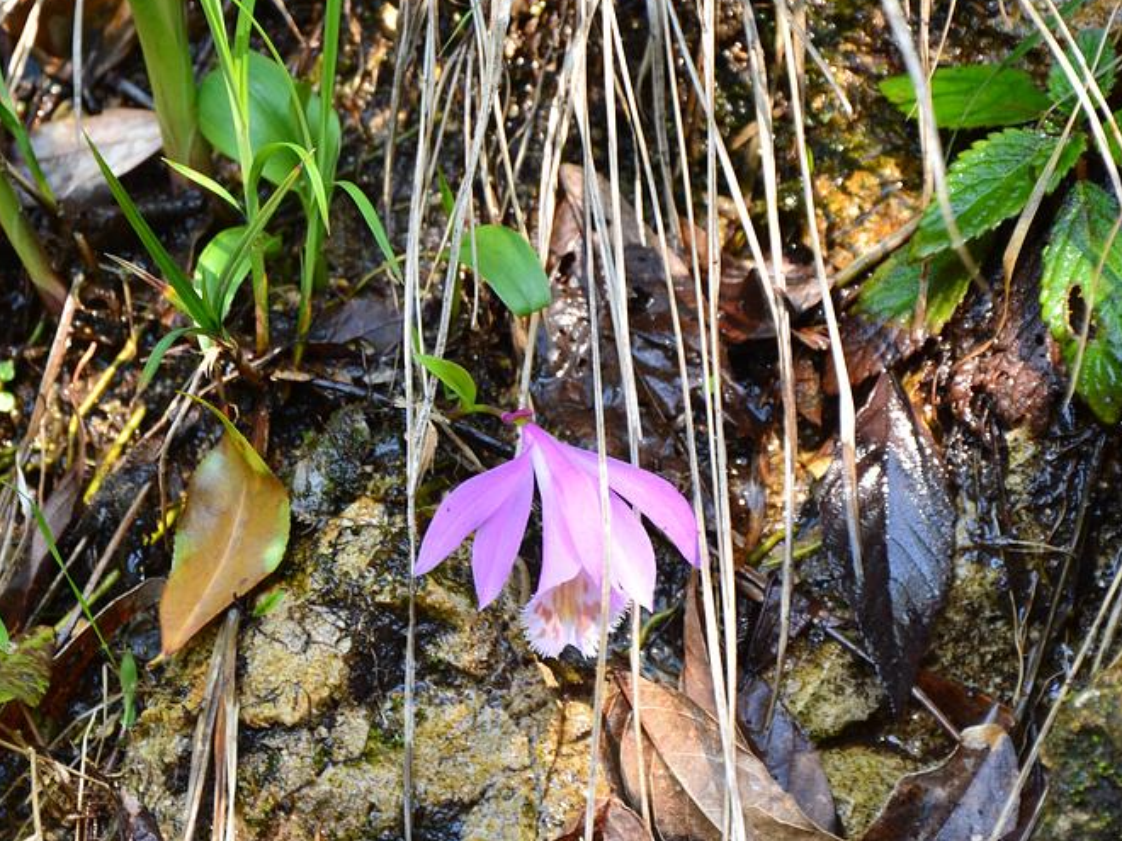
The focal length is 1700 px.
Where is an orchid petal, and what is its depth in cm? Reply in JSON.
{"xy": [650, 500], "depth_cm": 35.8}
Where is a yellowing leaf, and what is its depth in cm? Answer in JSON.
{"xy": [221, 537], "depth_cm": 37.8}
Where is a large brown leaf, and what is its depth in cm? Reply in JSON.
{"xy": [770, 823], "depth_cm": 34.7}
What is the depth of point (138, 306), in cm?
43.6
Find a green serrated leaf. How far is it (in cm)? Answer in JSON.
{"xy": [1093, 298], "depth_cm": 35.5}
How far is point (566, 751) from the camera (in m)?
0.366
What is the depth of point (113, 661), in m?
0.393
